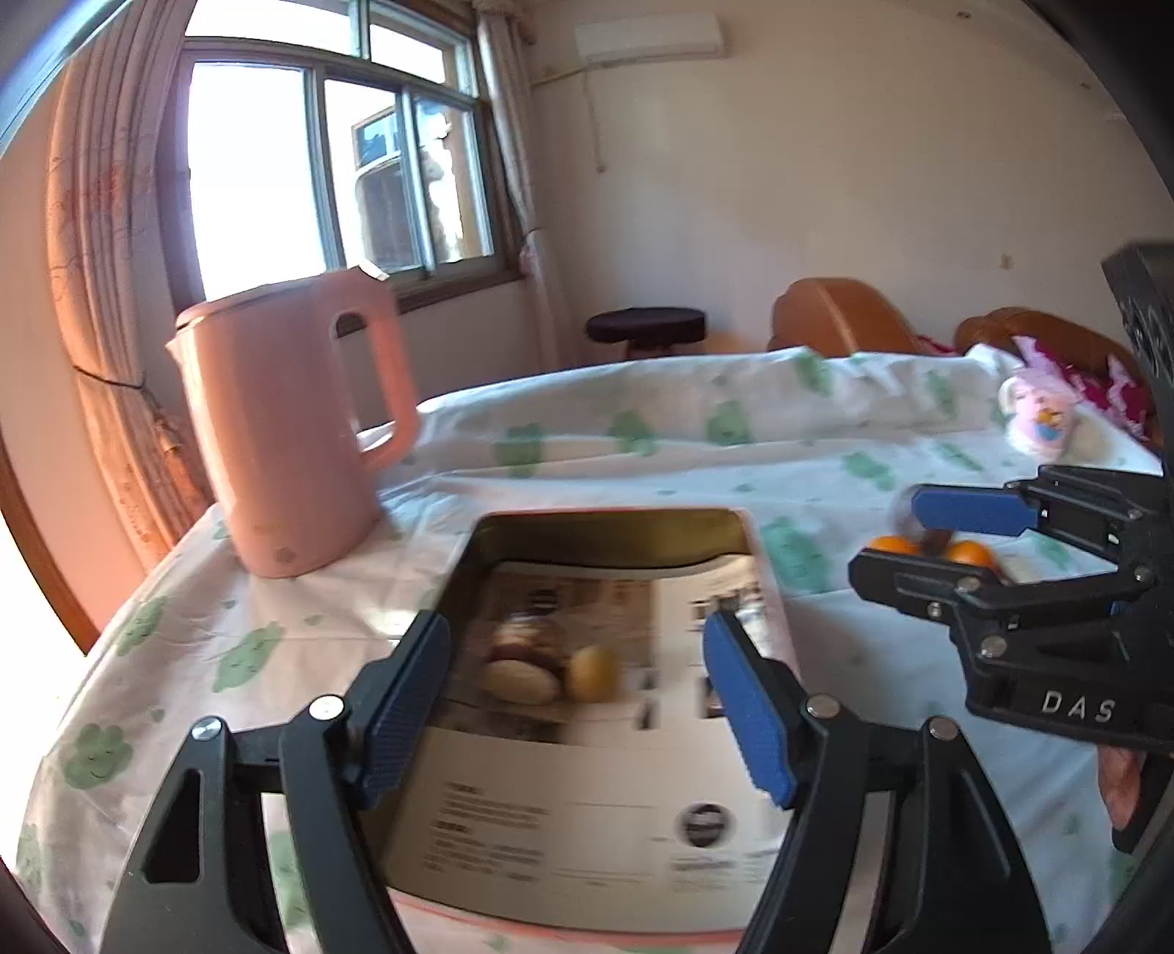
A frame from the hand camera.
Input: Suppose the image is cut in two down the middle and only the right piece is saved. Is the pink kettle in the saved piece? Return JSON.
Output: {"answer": "no"}
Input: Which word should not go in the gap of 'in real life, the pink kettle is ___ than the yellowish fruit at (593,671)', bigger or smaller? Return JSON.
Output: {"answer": "smaller"}
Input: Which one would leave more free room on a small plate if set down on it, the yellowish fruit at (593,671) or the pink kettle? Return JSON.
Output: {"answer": "the yellowish fruit"}
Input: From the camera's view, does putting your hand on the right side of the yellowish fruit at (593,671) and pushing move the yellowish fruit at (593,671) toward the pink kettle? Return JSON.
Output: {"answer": "yes"}
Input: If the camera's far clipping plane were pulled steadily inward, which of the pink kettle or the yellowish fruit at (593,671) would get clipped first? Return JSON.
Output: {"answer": "the pink kettle"}
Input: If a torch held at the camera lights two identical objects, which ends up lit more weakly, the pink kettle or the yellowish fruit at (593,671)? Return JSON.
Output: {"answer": "the pink kettle"}
